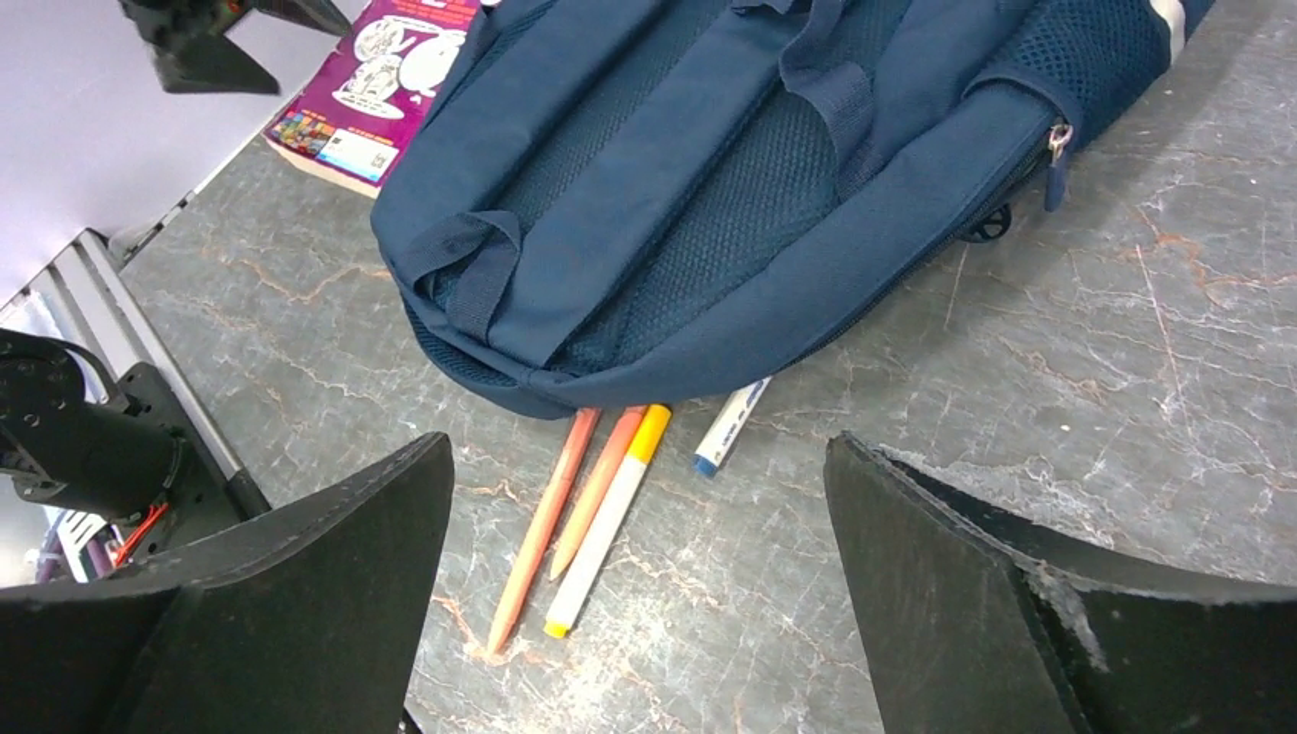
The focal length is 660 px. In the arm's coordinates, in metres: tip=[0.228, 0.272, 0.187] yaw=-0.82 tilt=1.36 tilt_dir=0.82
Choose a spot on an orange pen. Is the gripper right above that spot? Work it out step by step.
Orange pen: at (578, 436)
Going straight down, the gripper lands at: (760, 569)
Offset right in the image ~ -0.089 m
Offset up in the image ~ 0.072 m
Image right, in the arm's axes = (cos(yaw), sin(yaw)) = (cos(-0.82), sin(-0.82)) = (0.682, -0.731)
Image up, in the arm's axes = (-sin(yaw), cos(yaw)) = (0.731, 0.682)
Move = offset right * image right + offset up * image up = -0.089 * (0.682, -0.731) + 0.072 * (0.731, 0.682) = (-0.008, 0.114) m
Target = tip + move = (0.228, 0.272) + (-0.008, 0.114) = (0.220, 0.386) m
Distance to move = sqrt((-0.008)**2 + 0.114**2) = 0.114 m
Lined up (within 0.02 m)? 0.114 >= 0.02, so no
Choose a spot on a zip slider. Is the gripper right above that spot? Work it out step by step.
Zip slider: at (1060, 133)
Going straight down, the gripper lands at: (760, 569)
Offset right in the image ~ 0.145 m
Offset up in the image ~ 0.151 m
Image right, in the arm's axes = (cos(yaw), sin(yaw)) = (cos(-0.82), sin(-0.82)) = (0.682, -0.731)
Image up, in the arm's axes = (-sin(yaw), cos(yaw)) = (0.731, 0.682)
Move = offset right * image right + offset up * image up = 0.145 * (0.682, -0.731) + 0.151 * (0.731, 0.682) = (0.209, -0.003) m
Target = tip + move = (0.228, 0.272) + (0.209, -0.003) = (0.437, 0.269) m
Distance to move = sqrt(0.209**2 + (-0.003)**2) = 0.209 m
Lined up (within 0.02 m)? 0.209 >= 0.02, so no
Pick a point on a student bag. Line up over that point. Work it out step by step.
Student bag: at (690, 167)
Going straight down, the gripper lands at: (760, 569)
Offset right in the image ~ -0.004 m
Offset up in the image ~ 0.160 m
Image right, in the arm's axes = (cos(yaw), sin(yaw)) = (cos(-0.82), sin(-0.82)) = (0.682, -0.731)
Image up, in the arm's axes = (-sin(yaw), cos(yaw)) = (0.731, 0.682)
Move = offset right * image right + offset up * image up = -0.004 * (0.682, -0.731) + 0.160 * (0.731, 0.682) = (0.114, 0.112) m
Target = tip + move = (0.228, 0.272) + (0.114, 0.112) = (0.342, 0.384) m
Distance to move = sqrt(0.114**2 + 0.112**2) = 0.160 m
Lined up to begin with (within 0.02 m)? 0.160 >= 0.02, so no
